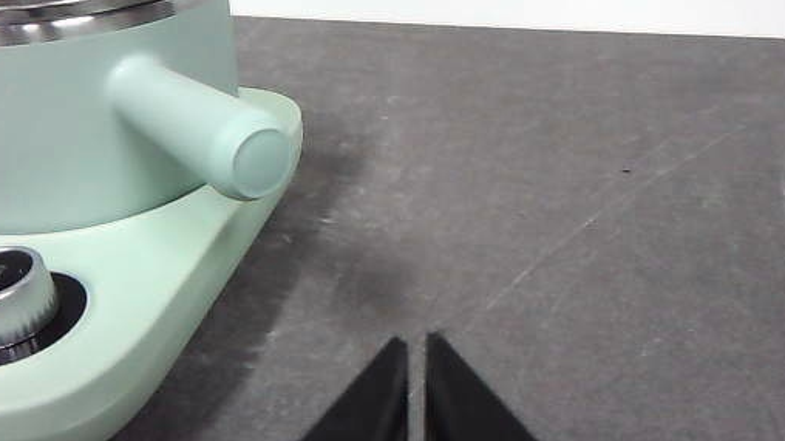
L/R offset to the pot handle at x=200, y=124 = left 0.071 meters
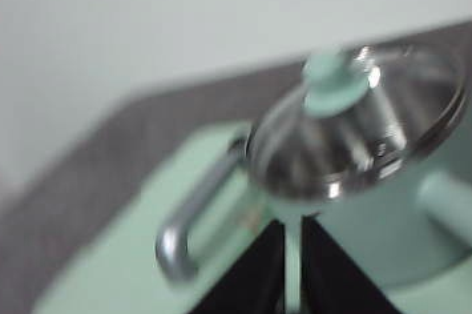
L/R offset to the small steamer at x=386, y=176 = right 0.053 meters
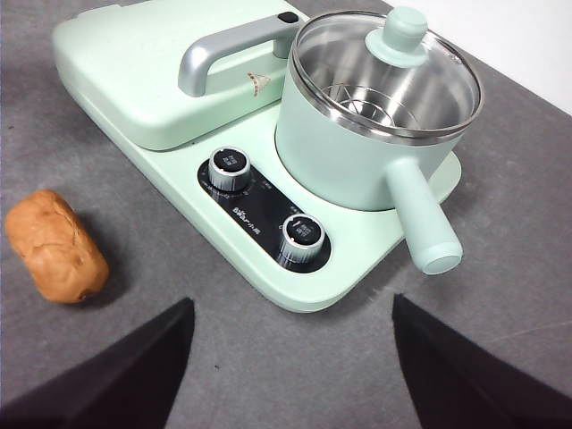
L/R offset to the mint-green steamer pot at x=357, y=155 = right 0.047 meters
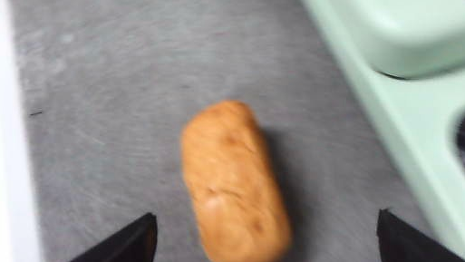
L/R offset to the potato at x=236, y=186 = left 0.016 meters
